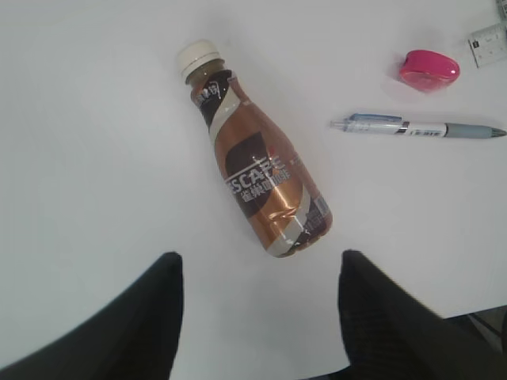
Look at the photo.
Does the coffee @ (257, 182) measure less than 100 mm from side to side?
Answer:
yes
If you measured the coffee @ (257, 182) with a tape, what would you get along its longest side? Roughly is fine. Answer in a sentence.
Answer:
The maximum extent of the coffee @ (257, 182) is roughly 163 mm.
